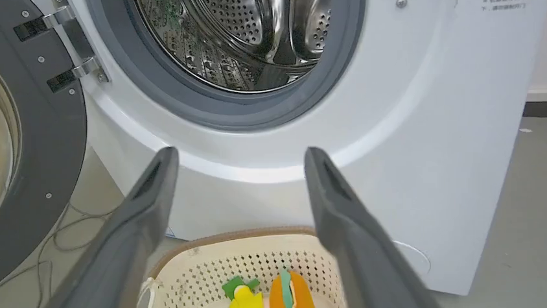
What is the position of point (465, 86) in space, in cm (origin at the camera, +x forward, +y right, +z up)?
(30.3, 17.2, 6.1)

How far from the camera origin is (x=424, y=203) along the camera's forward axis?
408 millimetres

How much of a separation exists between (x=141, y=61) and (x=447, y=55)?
0.38 m

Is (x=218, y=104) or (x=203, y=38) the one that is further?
(x=203, y=38)

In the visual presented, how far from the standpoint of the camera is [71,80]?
0.41 meters

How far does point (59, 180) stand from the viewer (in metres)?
0.42

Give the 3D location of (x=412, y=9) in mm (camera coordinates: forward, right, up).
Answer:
(288, 122, 128)

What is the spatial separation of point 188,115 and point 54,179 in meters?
0.21

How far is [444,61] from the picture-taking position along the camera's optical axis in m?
0.29

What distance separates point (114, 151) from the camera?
543 millimetres

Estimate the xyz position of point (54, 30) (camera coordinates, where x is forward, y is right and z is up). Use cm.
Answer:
(37.8, -29.0, 16.4)

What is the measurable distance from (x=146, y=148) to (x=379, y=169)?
13.95 inches

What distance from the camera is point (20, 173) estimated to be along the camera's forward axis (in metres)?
0.37

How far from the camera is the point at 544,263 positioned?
55.4 cm

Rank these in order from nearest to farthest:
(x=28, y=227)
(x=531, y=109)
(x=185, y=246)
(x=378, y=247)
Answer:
(x=378, y=247)
(x=28, y=227)
(x=185, y=246)
(x=531, y=109)

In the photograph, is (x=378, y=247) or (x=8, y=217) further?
(x=8, y=217)

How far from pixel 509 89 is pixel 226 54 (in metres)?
0.58

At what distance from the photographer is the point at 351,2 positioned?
0.30 m

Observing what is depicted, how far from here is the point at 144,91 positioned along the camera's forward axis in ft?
1.49

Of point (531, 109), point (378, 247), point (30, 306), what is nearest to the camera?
point (378, 247)

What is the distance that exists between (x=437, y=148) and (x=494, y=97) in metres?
0.07

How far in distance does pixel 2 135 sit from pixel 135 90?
0.18 meters

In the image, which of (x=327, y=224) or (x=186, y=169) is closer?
(x=327, y=224)
